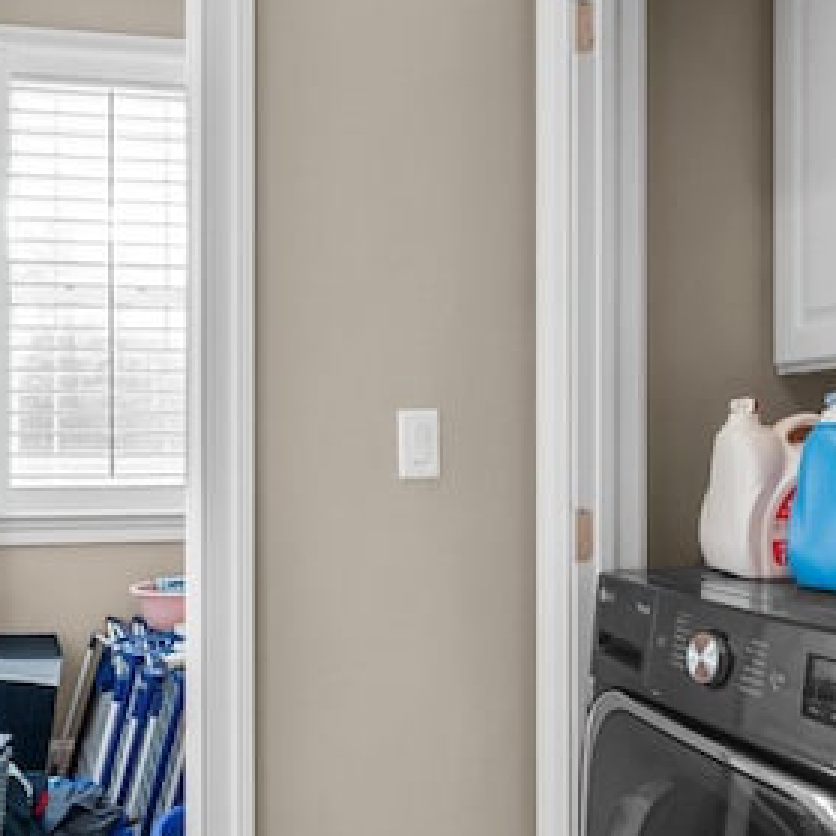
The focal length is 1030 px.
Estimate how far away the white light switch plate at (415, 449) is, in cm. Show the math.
Opposite edges: (417, 408), (419, 481)
Physical size ≈ 11.9 cm
Size in pixels = √((419 − 417)² + (481 − 408)²) = 73 px
Depth = focal length × physical size ÷ size in pixels = 1030 × 11.9 ÷ 73 = 167.9 cm
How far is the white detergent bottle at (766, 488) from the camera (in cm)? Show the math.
Opposite edges: (755, 398), (721, 573)
Physical size ≈ 26.8 cm
Size in pixels = √((755 − 721)² + (573 − 398)²) = 178 px
Depth = focal length × physical size ÷ size in pixels = 1030 × 26.8 ÷ 178 = 155.1 cm
